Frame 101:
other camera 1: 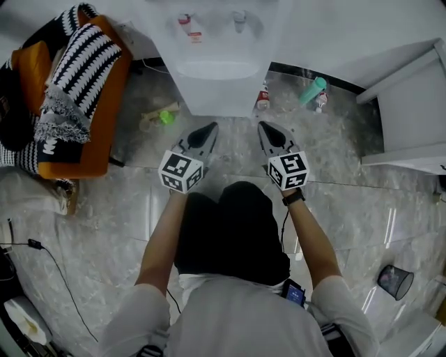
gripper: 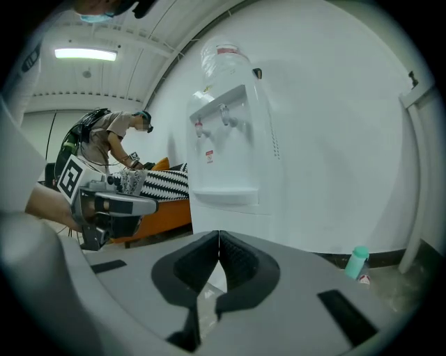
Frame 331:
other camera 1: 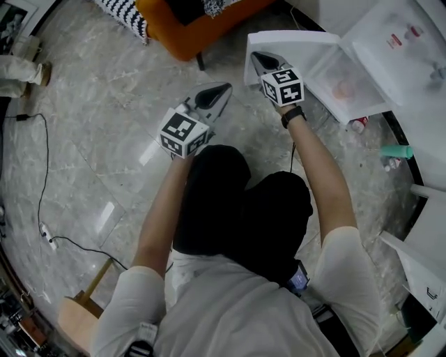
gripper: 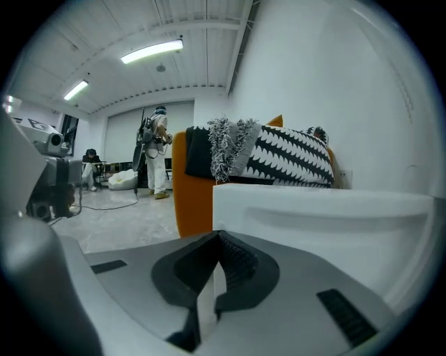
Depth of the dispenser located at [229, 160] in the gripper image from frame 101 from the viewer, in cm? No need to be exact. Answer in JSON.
{"result_cm": 31}
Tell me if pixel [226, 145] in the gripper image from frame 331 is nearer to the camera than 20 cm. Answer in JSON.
{"result": false}
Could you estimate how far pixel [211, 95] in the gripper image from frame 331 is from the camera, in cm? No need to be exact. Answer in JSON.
{"result_cm": 262}
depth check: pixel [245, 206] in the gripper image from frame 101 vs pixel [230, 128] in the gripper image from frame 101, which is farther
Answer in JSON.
{"result": "pixel [230, 128] in the gripper image from frame 101"}
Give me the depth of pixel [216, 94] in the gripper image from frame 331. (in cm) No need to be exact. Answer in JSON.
{"result_cm": 263}
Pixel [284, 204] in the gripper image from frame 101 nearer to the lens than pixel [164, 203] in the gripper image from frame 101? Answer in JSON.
{"result": true}
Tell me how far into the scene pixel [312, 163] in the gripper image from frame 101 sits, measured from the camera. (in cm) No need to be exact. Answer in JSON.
{"result_cm": 37}
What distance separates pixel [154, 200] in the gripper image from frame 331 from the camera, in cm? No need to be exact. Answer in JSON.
{"result_cm": 134}
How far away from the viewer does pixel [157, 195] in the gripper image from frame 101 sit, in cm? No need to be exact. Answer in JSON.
{"result_cm": 57}
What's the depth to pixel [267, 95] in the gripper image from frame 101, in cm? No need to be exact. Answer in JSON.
{"result_cm": 46}
